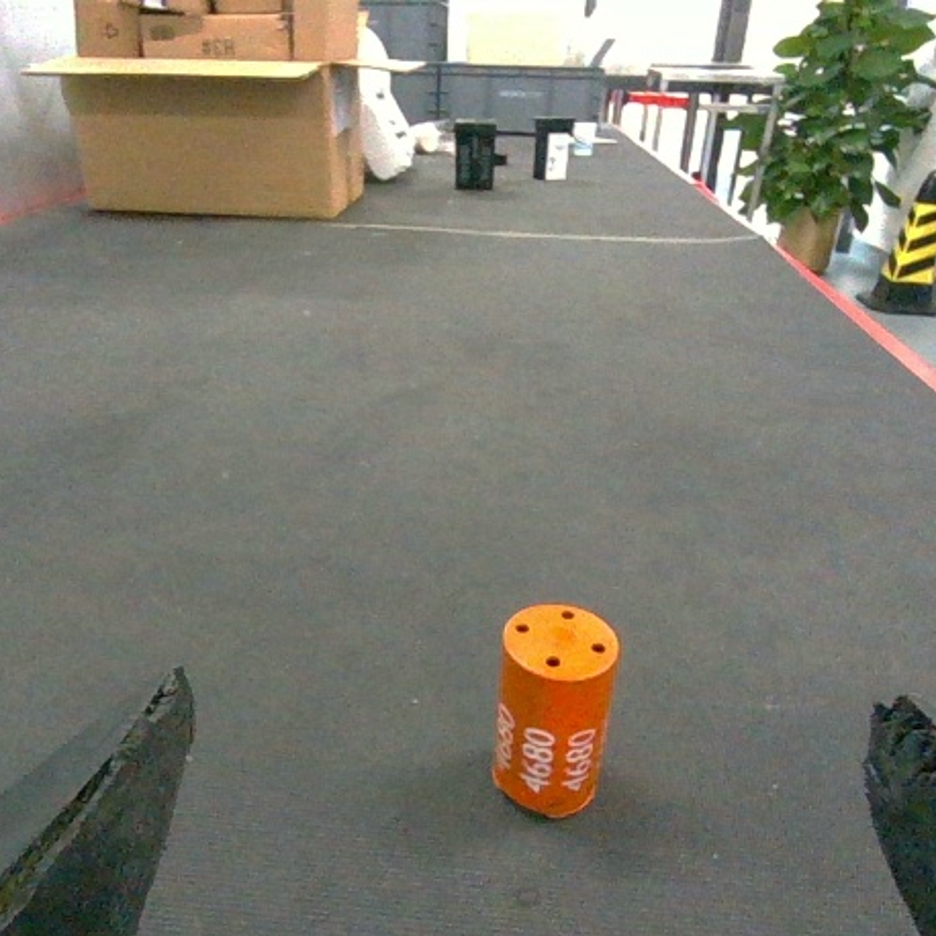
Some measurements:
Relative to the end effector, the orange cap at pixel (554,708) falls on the right.
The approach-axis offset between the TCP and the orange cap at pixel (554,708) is 15.2 centimetres.
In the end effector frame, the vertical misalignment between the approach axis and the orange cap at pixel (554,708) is 15.0 centimetres down.
